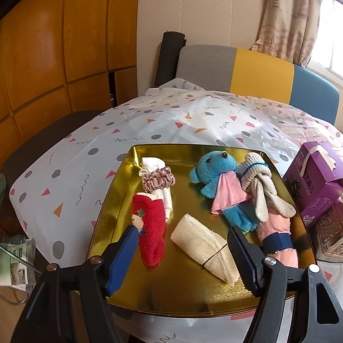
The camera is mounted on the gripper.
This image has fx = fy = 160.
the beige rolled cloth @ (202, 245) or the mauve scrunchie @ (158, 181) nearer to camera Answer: The nearer one is the beige rolled cloth.
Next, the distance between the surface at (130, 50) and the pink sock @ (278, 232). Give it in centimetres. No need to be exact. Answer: Straight line: 158 cm.
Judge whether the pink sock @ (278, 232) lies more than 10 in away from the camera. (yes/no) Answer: no
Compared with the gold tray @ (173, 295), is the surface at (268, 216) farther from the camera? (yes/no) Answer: yes
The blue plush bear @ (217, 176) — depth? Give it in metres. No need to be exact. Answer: 0.25 m or so.
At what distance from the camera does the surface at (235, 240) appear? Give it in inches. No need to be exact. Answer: The surface at (235, 240) sits about 4 in away.
